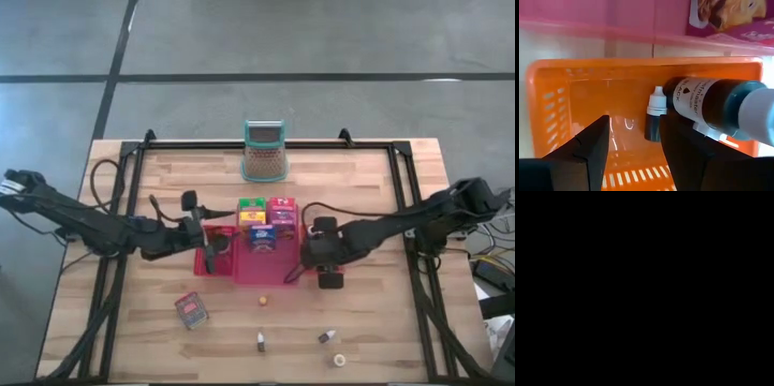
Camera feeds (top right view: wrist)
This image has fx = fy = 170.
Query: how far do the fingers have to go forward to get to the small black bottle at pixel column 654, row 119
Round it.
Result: 4 cm
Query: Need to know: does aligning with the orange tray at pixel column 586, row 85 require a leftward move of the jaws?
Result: yes
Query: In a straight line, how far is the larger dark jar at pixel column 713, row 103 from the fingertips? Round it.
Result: 5 cm
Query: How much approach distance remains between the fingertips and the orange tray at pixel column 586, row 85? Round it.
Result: 4 cm
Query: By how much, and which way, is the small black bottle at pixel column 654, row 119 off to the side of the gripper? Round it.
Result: right 2 cm
